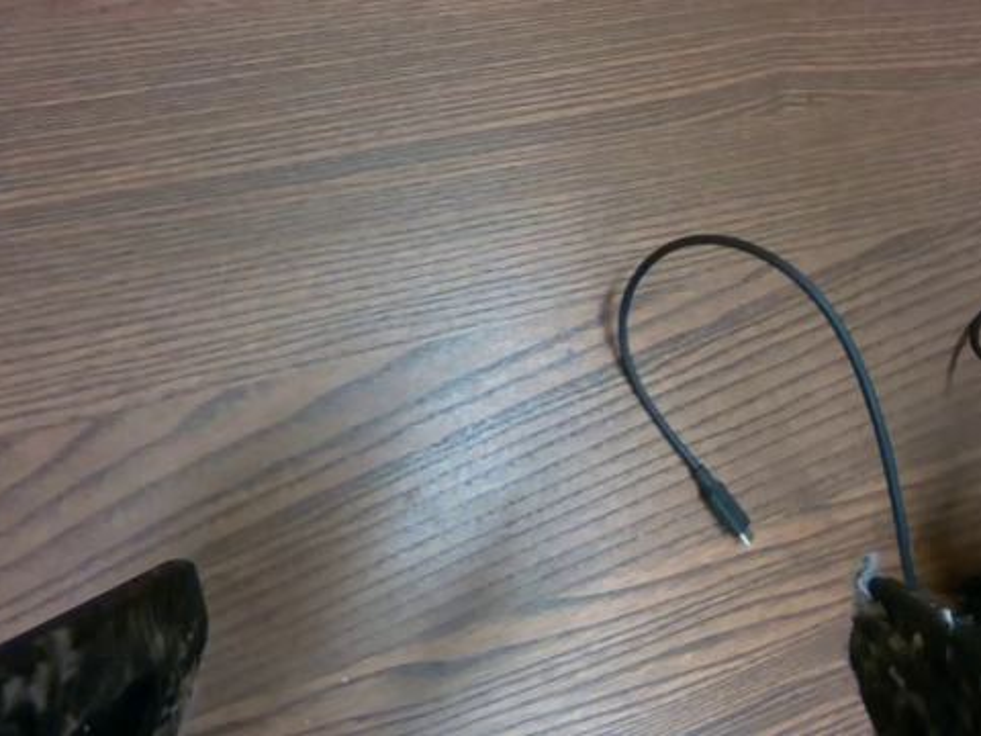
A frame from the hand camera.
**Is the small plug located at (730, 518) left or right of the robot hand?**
Right, I think.

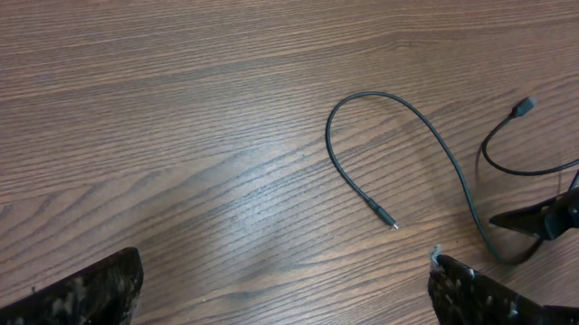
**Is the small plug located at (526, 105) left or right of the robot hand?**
Right, I think.

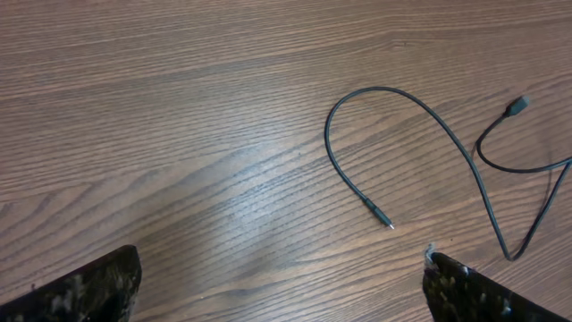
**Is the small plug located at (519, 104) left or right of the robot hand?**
Right, I think.

